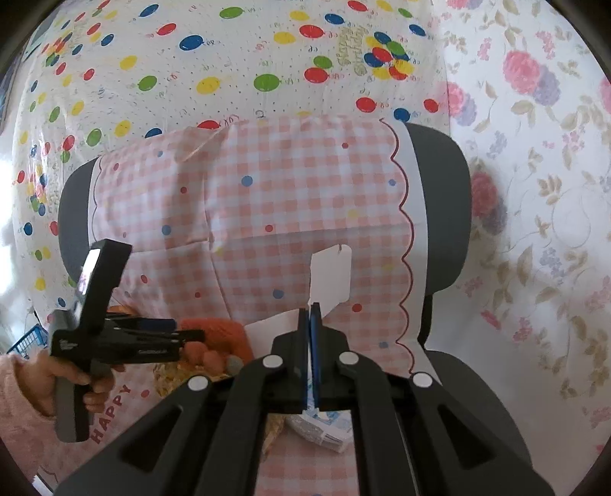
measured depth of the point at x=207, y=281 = 325 mm
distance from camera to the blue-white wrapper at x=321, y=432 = 182 mm
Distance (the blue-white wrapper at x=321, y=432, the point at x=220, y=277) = 241 mm
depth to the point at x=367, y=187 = 298 mm
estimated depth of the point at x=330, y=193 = 300 mm
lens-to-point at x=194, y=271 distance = 317 mm
